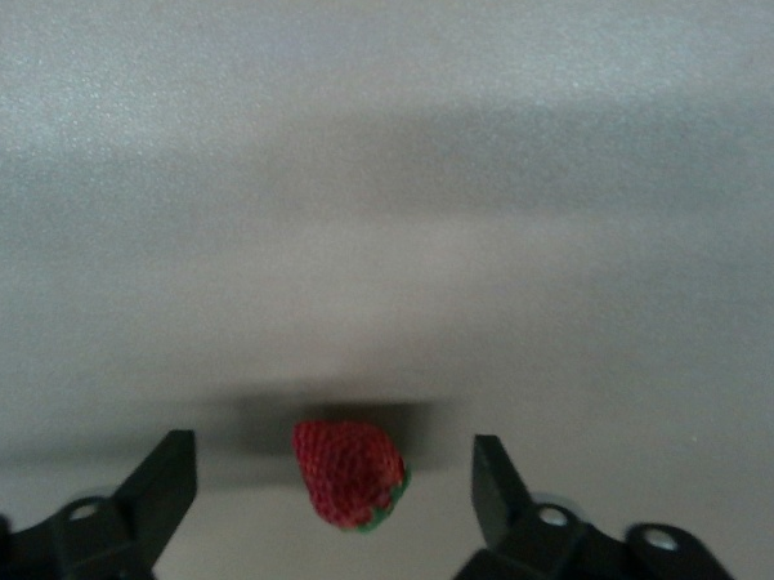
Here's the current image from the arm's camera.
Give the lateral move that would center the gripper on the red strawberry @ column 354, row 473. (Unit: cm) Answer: 0.7 centimeters right
